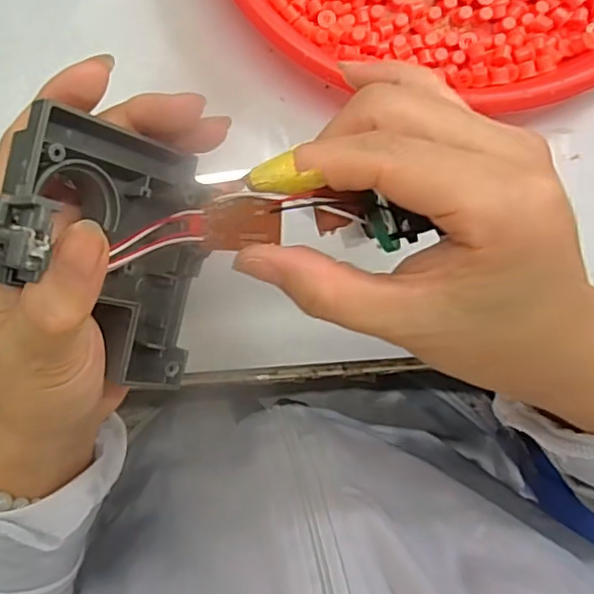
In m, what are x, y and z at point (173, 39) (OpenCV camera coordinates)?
(-0.069, -0.139, 0.298)

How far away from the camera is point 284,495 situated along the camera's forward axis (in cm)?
25.1

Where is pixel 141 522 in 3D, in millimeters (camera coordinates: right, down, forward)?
(-92, 125, 329)

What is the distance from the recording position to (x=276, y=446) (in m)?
0.283

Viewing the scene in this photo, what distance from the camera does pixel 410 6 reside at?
30.3 cm

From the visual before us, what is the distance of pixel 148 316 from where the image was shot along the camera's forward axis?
21.6 cm

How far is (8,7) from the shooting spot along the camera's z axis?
0.285m

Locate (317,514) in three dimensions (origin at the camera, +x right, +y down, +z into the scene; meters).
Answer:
(0.003, 0.082, 0.242)

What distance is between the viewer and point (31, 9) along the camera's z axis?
11.34 inches

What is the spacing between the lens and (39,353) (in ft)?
0.542

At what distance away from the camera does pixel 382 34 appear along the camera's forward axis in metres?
0.304

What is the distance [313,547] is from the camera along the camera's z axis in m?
0.231
